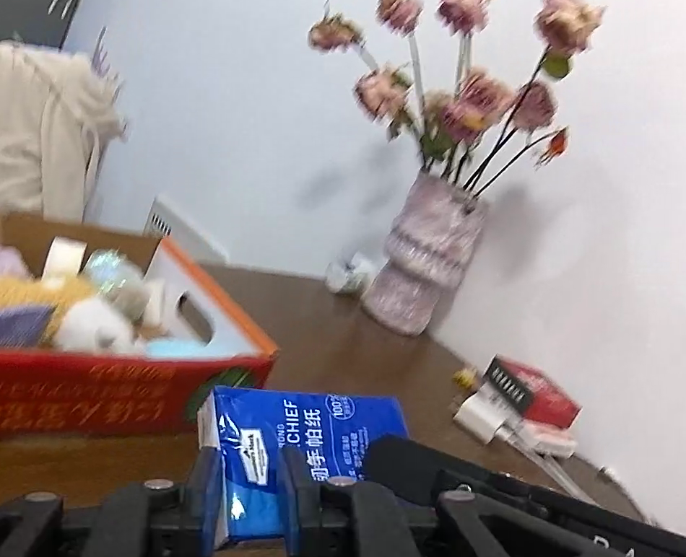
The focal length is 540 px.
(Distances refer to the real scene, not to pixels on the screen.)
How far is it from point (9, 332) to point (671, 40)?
0.877 m

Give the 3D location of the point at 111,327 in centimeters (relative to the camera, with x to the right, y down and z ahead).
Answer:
(-15.8, 3.2, 34.5)

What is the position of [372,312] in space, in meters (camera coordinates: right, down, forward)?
(0.046, 0.052, 0.831)

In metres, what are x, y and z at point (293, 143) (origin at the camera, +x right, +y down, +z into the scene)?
(-0.102, -0.295, 1.157)

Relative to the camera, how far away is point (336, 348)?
65.1 cm

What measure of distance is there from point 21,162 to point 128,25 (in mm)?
1261

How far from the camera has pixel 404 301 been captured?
2.659 feet

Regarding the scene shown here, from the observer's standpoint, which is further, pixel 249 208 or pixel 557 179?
pixel 249 208

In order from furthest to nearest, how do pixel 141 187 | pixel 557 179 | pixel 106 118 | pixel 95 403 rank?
pixel 141 187, pixel 106 118, pixel 557 179, pixel 95 403

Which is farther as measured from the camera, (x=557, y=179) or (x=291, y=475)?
(x=557, y=179)

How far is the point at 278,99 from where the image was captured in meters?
1.208

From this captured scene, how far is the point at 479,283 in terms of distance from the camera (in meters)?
0.843

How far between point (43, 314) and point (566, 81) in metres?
0.790

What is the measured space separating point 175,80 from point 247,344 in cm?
137.9

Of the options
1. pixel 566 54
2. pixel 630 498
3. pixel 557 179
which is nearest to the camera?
pixel 566 54

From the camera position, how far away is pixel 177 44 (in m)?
1.557

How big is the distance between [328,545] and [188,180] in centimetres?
142.6

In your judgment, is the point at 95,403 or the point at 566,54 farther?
the point at 566,54

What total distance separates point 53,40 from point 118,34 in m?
0.802

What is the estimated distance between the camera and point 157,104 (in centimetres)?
160.6

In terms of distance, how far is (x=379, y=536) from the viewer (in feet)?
0.261

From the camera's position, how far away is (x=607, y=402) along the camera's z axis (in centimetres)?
68.4

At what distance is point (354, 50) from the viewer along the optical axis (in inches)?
41.88
